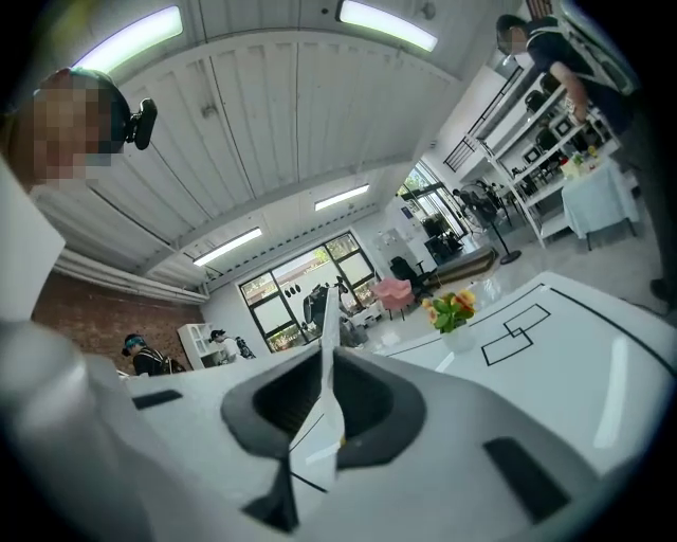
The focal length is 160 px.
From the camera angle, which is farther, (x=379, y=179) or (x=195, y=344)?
(x=379, y=179)

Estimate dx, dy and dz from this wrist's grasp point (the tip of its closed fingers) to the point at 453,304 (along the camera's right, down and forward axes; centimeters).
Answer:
(24.8, 1.5, 16.5)

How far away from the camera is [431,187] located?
368.3cm

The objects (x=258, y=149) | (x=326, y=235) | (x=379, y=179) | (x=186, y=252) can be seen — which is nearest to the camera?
(x=258, y=149)

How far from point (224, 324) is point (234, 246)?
88.96 inches

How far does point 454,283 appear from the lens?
8.799 ft

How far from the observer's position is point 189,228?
1.814 metres

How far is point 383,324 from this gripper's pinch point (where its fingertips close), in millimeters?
3428

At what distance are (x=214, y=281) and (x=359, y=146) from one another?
13.870 ft

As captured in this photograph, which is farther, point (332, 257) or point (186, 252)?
point (332, 257)

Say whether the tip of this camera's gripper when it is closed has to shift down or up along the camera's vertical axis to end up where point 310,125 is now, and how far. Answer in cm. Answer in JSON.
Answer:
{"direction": "up", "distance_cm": 175.8}

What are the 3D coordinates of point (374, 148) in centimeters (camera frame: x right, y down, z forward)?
(75.8, -215.3, 239.3)

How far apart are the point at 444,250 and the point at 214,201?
5.013m

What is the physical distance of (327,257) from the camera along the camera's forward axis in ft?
13.199

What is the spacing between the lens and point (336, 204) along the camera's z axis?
354.6 centimetres

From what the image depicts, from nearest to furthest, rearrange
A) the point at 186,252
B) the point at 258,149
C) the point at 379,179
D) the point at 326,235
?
the point at 258,149, the point at 186,252, the point at 379,179, the point at 326,235

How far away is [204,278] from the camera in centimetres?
313.6

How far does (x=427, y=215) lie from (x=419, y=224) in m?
0.369

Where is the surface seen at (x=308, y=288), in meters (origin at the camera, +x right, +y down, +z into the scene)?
(-0.582, 0.445, 3.852)

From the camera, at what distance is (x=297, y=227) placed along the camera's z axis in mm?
3547

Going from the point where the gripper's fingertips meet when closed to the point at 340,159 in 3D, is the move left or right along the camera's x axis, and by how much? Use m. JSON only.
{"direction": "right", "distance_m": 0.134}

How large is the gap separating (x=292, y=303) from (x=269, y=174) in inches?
110.71

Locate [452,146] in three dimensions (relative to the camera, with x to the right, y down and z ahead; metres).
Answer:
(2.699, -2.782, 2.562)

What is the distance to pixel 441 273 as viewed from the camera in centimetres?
321.0

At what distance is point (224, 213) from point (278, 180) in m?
0.931

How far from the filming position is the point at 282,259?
3884 mm

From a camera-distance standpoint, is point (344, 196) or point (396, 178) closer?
point (344, 196)
